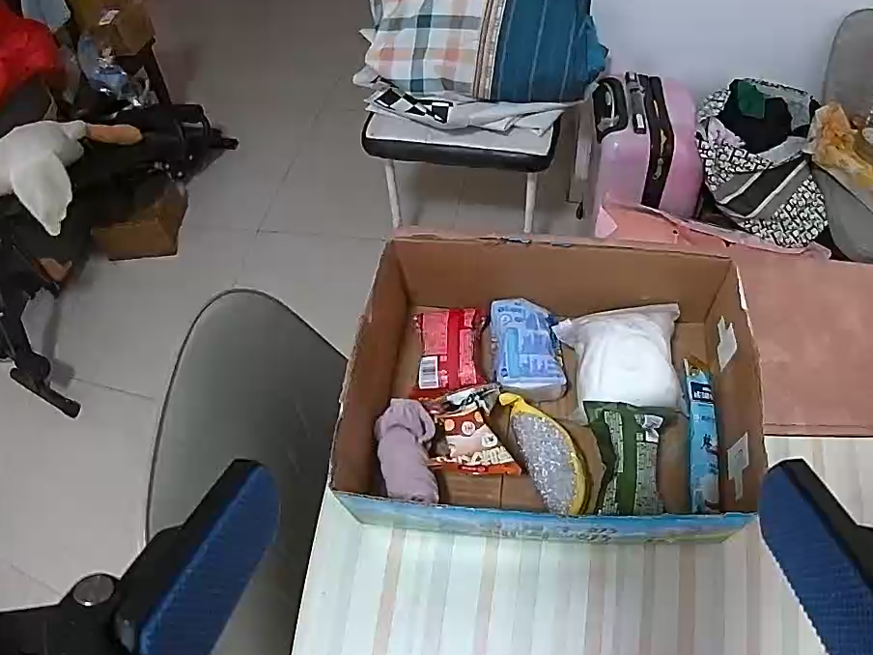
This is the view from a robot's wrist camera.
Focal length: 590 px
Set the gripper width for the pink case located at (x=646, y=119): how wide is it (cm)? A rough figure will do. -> 22 centimetres
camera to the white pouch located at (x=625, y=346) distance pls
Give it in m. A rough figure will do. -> 0.55 metres
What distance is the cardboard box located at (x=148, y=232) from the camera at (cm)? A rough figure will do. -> 160 centimetres
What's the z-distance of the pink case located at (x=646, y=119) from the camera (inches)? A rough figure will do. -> 48 inches
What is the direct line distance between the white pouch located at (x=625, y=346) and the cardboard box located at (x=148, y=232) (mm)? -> 1649 millimetres
